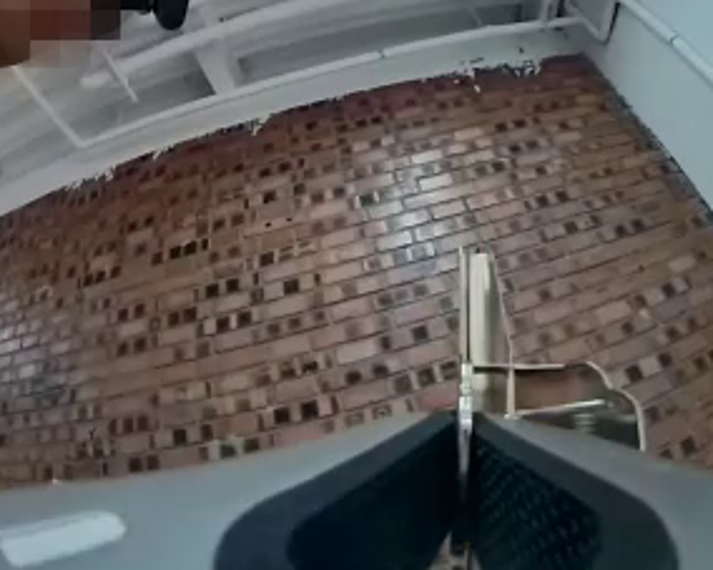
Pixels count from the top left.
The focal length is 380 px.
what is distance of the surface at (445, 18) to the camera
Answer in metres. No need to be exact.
1.58 m
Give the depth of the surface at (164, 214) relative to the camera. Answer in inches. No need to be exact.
56 in
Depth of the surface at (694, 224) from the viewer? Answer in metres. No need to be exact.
0.92 m
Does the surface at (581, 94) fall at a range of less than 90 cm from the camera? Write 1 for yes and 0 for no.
0
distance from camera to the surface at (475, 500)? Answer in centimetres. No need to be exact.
10 cm
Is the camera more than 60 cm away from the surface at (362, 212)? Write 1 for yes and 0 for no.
1
